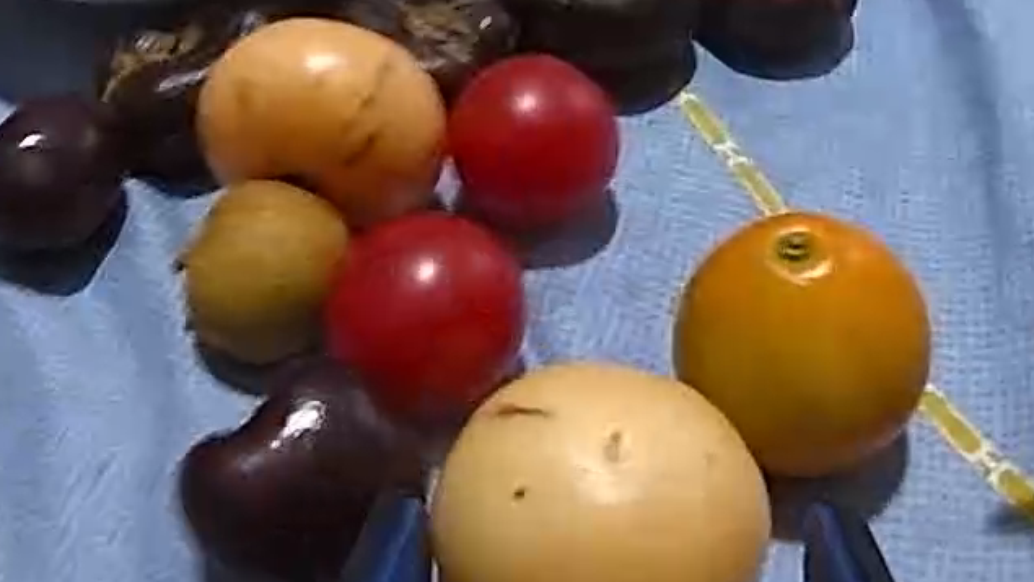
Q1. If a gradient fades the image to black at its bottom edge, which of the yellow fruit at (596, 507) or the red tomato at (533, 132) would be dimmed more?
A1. the yellow fruit

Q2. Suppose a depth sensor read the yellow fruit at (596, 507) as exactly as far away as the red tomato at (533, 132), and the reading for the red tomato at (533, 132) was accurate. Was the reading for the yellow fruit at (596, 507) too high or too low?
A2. too high

